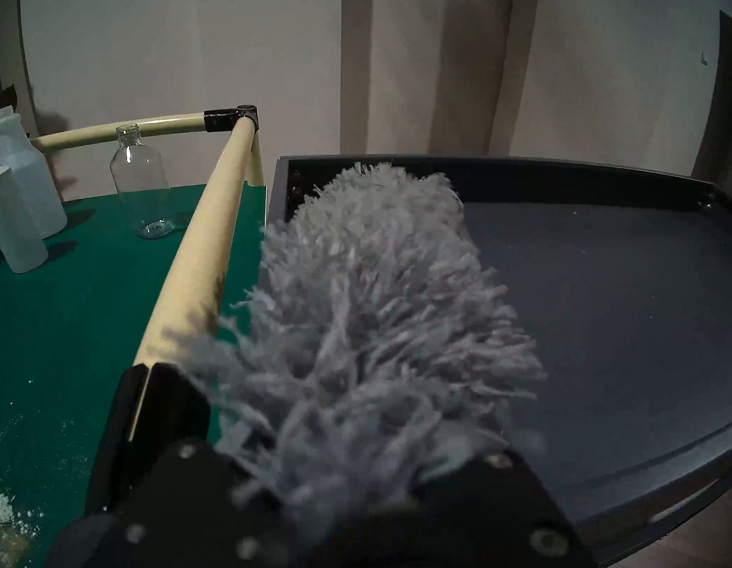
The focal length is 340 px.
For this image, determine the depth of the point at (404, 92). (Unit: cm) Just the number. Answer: 148.5
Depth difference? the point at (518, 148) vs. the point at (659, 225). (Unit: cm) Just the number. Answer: 112.8
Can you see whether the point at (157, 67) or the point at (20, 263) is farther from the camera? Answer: point at (157, 67)
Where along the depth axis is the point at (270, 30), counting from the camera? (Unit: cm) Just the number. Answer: 107.4
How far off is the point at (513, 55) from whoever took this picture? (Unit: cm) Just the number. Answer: 141.6
